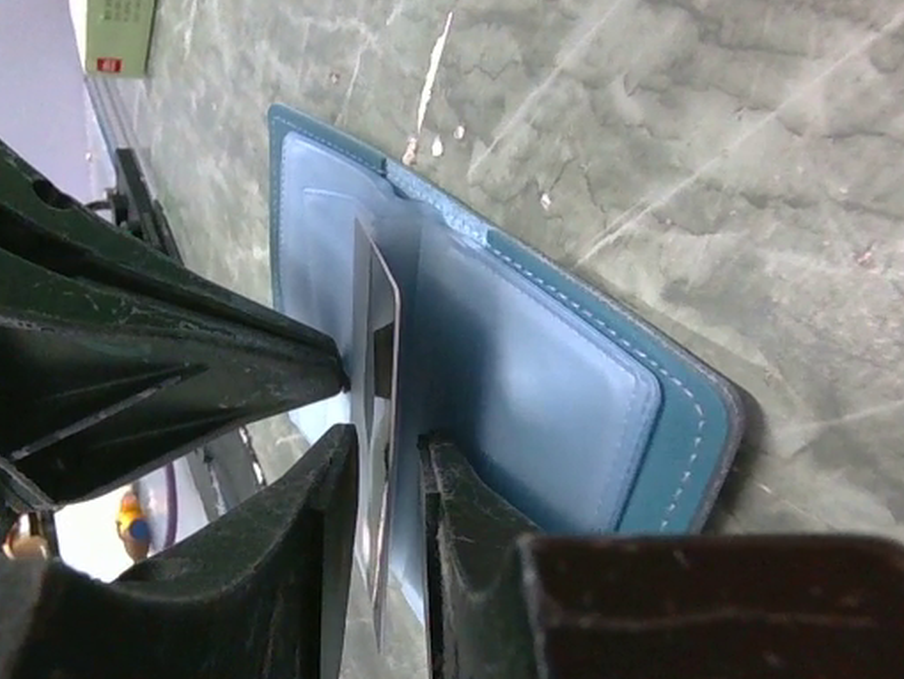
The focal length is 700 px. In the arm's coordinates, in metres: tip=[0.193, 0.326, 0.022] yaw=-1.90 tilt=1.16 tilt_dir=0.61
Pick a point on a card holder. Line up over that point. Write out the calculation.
Card holder: pixel (576, 410)
Going straight down, the gripper lands at: (452, 421)
Gap right in the picture ~ 0.045 m
Gap up in the picture ~ 0.021 m
Picture right, in the arm's axes = (cos(yaw), sin(yaw)) = (cos(-1.90), sin(-1.90)) = (-0.323, -0.946)
Picture up, in the arm's axes = (-sin(yaw), cos(yaw)) = (0.946, -0.323)
Move = gap right * picture right + gap up * picture up = 0.045 * (-0.323, -0.946) + 0.021 * (0.946, -0.323) = (0.005, -0.049) m
New position = tip + move = (0.193, 0.326) + (0.005, -0.049) = (0.198, 0.277) m
Distance to move = sqrt(0.005**2 + (-0.049)**2) = 0.049 m
Lined up already (within 0.02 m)? 0.049 >= 0.02, so no
